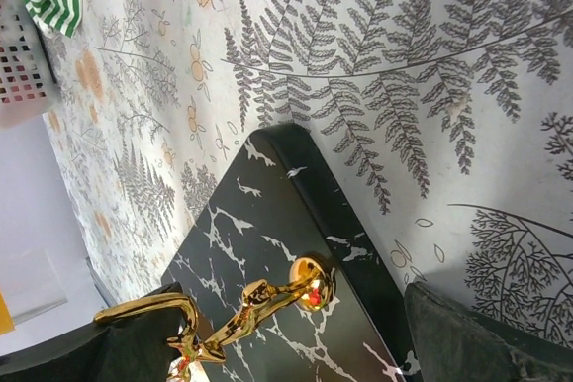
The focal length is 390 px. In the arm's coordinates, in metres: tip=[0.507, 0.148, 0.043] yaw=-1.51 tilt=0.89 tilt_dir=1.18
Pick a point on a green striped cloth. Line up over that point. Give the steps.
Green striped cloth: pixel (59, 11)
Going straight down, the gripper lands at: (321, 272)
Error right in the picture: about -0.340 m
Error up in the picture: about 0.096 m
Picture right, in the arm's axes = (cos(yaw), sin(yaw)) = (cos(-1.51), sin(-1.51)) = (0.061, -0.998)
Picture up, in the arm's axes = (-sin(yaw), cos(yaw)) = (0.998, 0.061)
Move = error right * picture right + error up * picture up = -0.340 * (0.061, -0.998) + 0.096 * (0.998, 0.061) = (0.075, 0.345) m
Goal = tip + move = (0.507, 0.148) + (0.075, 0.345) = (0.582, 0.493) m
Length of the move = sqrt(0.075^2 + 0.345^2) = 0.353 m
Lined up already (within 0.02 m)? 0.353 >= 0.02, so no
